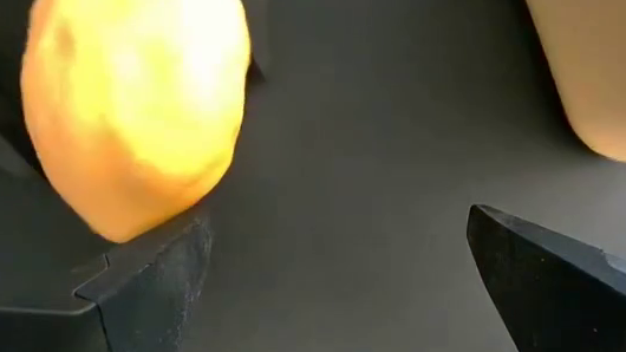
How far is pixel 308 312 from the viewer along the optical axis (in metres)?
0.15

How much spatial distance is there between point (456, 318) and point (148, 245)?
0.437 feet

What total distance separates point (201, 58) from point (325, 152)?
71 millimetres

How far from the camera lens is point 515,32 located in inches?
7.22

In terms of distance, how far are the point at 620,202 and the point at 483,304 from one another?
0.09 metres

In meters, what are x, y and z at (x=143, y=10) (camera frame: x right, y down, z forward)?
(-0.040, -0.040, 0.090)

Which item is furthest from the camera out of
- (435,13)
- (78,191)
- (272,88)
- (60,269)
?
(435,13)

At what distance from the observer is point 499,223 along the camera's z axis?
9.2 cm

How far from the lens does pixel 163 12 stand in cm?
9.1

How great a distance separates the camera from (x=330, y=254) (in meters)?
0.15

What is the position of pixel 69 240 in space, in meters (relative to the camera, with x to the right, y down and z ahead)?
(-0.083, 0.022, 0.130)

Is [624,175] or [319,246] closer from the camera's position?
[319,246]

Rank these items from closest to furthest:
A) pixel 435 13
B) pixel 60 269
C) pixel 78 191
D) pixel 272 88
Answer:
1. pixel 78 191
2. pixel 60 269
3. pixel 272 88
4. pixel 435 13

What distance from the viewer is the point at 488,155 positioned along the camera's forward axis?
17.3 cm

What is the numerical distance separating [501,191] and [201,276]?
0.14 m

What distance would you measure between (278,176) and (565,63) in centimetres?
12.5

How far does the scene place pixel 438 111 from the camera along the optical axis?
0.17 metres

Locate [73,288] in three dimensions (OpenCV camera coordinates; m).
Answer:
(-0.039, 0.018, 0.062)

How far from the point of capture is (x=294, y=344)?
145 mm

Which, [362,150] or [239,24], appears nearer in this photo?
[239,24]

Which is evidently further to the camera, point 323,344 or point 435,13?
point 435,13

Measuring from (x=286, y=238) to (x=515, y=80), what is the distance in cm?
13.2

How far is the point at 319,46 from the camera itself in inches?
6.26
